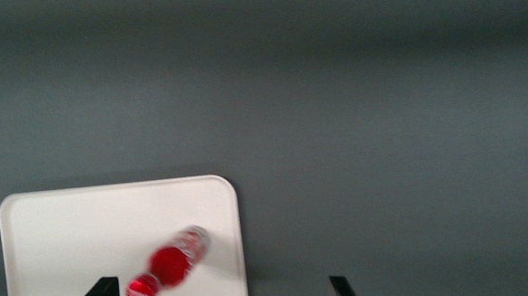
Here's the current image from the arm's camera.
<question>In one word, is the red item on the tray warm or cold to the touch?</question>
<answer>Unknown; I can't tell temperature from the photo.</answer>
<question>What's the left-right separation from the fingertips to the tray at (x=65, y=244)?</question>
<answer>25.4 cm left</answer>
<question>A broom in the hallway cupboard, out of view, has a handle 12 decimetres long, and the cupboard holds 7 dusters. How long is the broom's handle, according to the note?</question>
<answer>The broom's handle is 12 decimetres long.</answer>
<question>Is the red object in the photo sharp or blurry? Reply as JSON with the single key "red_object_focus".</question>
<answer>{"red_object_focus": "blurry"}</answer>
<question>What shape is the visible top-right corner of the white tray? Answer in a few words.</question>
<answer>A rounded corner</answer>
